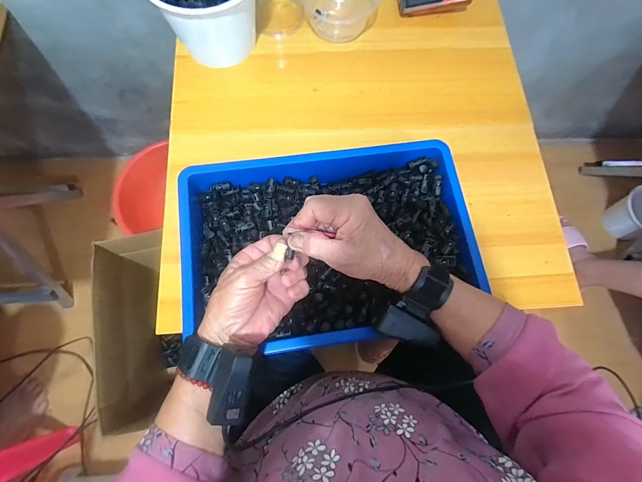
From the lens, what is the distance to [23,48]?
26.54 inches

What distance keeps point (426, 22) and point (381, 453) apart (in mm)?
701

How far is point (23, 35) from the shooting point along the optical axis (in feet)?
2.11

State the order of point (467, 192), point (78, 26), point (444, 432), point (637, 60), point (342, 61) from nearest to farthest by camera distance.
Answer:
point (444, 432) < point (467, 192) < point (342, 61) < point (78, 26) < point (637, 60)

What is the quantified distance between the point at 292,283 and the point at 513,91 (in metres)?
0.52

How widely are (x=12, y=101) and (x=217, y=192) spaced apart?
771mm

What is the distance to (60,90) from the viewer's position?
2.579 feet

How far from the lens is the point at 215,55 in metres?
0.52

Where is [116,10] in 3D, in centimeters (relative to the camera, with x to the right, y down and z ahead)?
(-38.4, -43.1, 59.5)

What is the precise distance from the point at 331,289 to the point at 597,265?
0.91 m

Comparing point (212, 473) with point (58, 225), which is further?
point (58, 225)

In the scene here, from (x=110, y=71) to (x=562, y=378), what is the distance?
97.3 cm

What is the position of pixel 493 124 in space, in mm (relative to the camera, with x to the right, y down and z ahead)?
(294, -198, 526)

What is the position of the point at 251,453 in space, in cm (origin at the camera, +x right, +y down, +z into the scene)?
(-8.6, 26.5, 37.8)

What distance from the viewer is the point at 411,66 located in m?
0.54

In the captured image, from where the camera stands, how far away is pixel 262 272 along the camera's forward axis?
0.31 metres

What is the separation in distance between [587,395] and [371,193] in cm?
32.2

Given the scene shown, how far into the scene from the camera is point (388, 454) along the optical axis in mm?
290

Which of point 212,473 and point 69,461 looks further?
point 69,461

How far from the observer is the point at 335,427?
1.065 ft

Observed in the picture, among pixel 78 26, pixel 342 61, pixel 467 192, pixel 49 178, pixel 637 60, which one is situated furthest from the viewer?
pixel 49 178

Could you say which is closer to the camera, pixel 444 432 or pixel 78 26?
pixel 444 432

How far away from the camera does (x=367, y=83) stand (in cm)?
52.5
